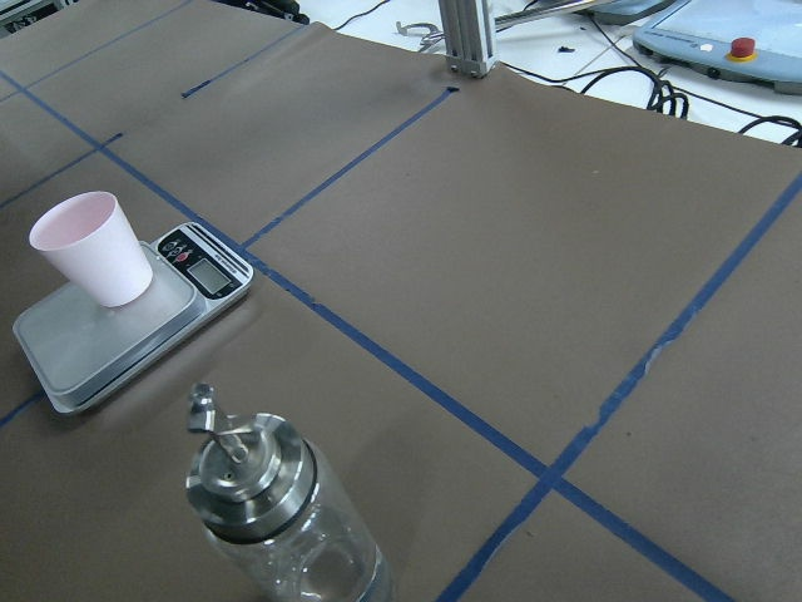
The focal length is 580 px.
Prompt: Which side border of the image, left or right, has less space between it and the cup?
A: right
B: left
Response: B

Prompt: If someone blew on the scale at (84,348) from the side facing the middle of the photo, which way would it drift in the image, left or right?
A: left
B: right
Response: A

